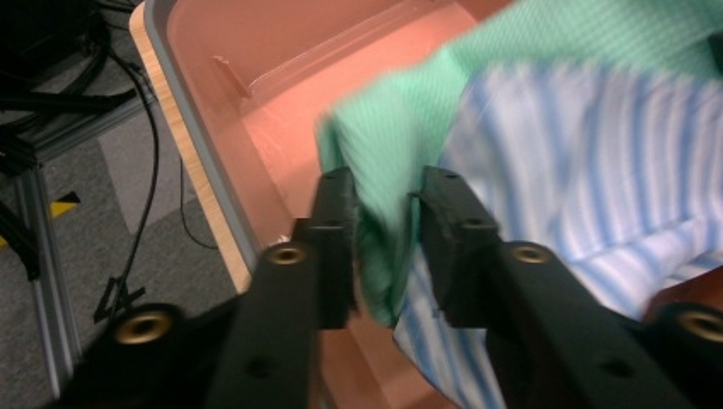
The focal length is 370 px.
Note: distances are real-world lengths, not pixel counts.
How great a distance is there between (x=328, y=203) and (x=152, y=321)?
0.044m

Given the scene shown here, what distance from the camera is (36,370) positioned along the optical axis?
2.831 ft

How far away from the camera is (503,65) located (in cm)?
11.1

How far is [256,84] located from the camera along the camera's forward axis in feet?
0.832

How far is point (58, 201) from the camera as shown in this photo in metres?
1.007

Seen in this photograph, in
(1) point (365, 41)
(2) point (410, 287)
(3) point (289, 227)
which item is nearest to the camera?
(2) point (410, 287)

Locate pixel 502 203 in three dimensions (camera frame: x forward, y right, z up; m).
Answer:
(0.102, 0.039, 0.000)

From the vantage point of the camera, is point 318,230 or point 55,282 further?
point 55,282

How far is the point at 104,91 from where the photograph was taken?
114.1 cm

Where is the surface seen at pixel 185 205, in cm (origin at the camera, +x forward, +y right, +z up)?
(95.5, -45.3, -0.4)

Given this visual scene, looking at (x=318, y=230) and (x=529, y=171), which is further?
(x=529, y=171)

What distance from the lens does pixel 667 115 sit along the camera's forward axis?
0.349 ft

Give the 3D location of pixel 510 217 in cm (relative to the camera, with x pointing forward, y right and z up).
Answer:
(10.1, 4.2, -0.4)

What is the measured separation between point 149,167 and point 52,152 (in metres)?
0.315

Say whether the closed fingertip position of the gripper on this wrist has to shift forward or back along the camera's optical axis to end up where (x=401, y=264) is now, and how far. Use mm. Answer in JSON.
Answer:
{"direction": "back", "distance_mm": 17}

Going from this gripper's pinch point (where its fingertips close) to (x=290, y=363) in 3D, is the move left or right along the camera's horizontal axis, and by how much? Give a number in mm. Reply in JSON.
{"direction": "left", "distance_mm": 20}

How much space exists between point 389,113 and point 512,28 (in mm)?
52

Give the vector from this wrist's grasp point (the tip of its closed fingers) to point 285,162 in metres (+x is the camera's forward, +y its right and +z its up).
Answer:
(0.119, -0.057, 0.032)

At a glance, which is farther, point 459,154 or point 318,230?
point 459,154

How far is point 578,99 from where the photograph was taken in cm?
10.9

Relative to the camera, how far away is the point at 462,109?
0.346 feet

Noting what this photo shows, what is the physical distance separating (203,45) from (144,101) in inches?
40.92

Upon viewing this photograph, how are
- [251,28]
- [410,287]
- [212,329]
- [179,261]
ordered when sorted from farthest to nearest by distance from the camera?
[179,261] > [251,28] > [410,287] > [212,329]

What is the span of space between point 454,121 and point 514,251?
0.150ft

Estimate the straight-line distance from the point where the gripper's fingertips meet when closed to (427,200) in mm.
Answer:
25

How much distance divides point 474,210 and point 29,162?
4.436 feet

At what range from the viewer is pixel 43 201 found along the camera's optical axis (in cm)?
100.2
